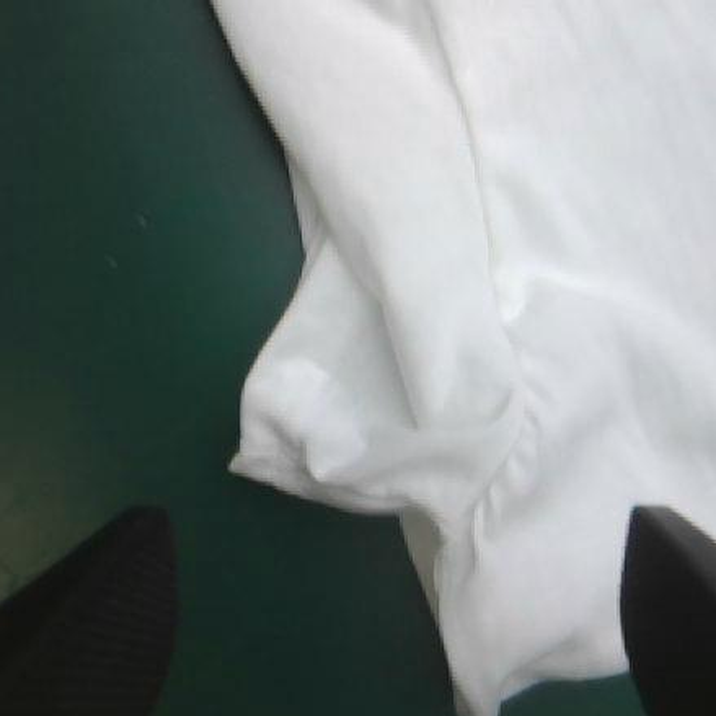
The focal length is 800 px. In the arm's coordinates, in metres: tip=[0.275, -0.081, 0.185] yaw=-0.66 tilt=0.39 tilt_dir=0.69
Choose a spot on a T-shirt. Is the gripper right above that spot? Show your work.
T-shirt: at (405, 410)
Going straight down, the gripper lands at: (370, 473)
Gap right in the image ≈ 0.011 m
Gap up in the image ≈ 0.016 m
Image right, in the arm's axes = (cos(yaw), sin(yaw)) = (cos(-0.66), sin(-0.66)) = (0.790, -0.613)
Image up, in the arm's axes = (-sin(yaw), cos(yaw)) = (0.613, 0.790)
Move = gap right × image right + gap up × image up = 0.011 × (0.790, -0.613) + 0.016 × (0.613, 0.790) = (0.018, 0.006) m
Goal = tip + move = (0.275, -0.081) + (0.018, 0.006) = (0.293, -0.075) m
Length of the move = √(0.018² + 0.006²) = 0.019 m
Lined up (within 0.02 m)? 0.019 < 0.02, so yes
